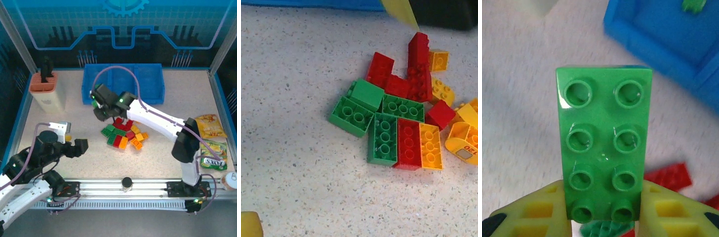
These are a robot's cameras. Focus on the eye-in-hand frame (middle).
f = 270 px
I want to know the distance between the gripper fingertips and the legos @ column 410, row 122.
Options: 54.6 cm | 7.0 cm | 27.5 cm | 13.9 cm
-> 27.5 cm
